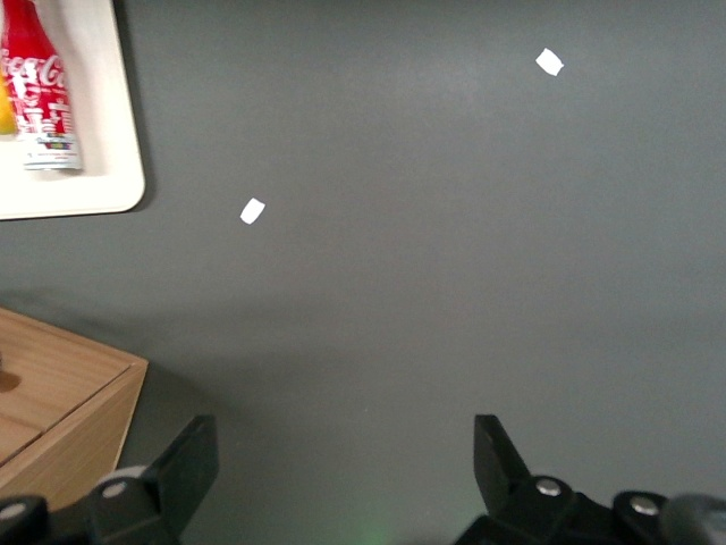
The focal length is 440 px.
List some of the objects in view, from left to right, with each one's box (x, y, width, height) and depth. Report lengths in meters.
1. white tray: [0, 0, 145, 219]; 0.471 m
2. wooden box: [0, 309, 147, 201]; 0.432 m
3. yellow object: [0, 73, 16, 62]; 0.461 m
4. red Coca-Cola bottle: [1, 0, 81, 170]; 0.433 m
5. white paper piece: [240, 198, 25, 27]; 0.515 m
6. white paper piece: [537, 48, 27, 28]; 0.481 m

